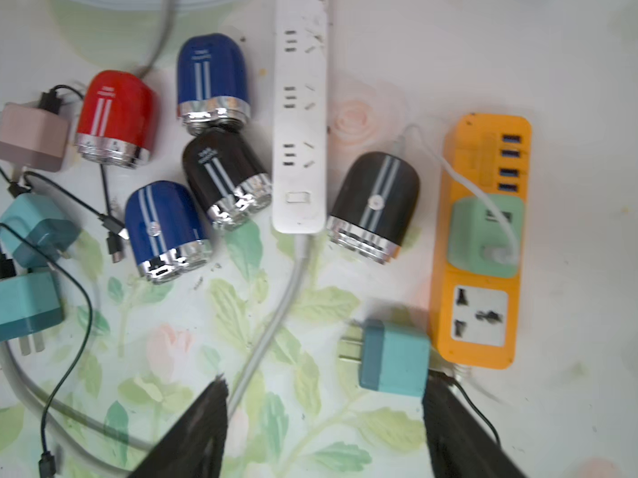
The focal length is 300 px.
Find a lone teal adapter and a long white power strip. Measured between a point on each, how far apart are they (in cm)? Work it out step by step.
Lone teal adapter: pixel (394, 359), depth ≈ 20.7 cm
Long white power strip: pixel (301, 78), depth ≈ 22.7 cm
Difference across the image ≈ 19.9 cm
Depth difference = 22.7 - 20.7 = 2.0 cm
Straight-line distance = √(difference across the image² + depth difference²) = √(19.9² + 2.0²) = 20.0 cm
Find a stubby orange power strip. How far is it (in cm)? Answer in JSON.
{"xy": [462, 158], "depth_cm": 20.7}
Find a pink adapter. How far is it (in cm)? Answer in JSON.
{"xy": [33, 139], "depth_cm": 25.1}
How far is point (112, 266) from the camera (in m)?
0.260
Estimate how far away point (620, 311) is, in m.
0.220
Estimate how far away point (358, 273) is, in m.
0.239
